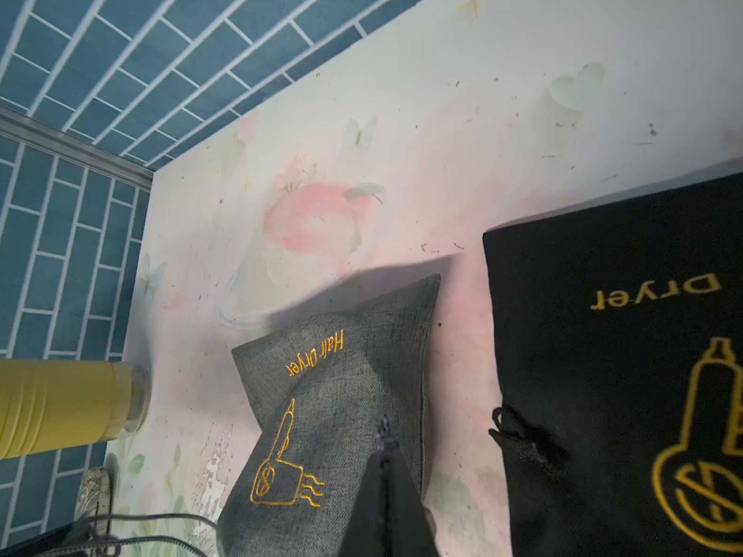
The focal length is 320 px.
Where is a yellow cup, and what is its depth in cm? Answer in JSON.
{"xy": [59, 403], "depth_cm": 39.9}
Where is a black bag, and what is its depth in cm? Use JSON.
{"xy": [658, 298], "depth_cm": 14.9}
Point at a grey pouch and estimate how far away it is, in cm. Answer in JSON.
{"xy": [333, 372], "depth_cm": 20.9}
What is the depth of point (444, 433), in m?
0.23
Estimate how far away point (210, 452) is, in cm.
38.2
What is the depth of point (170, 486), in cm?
41.8
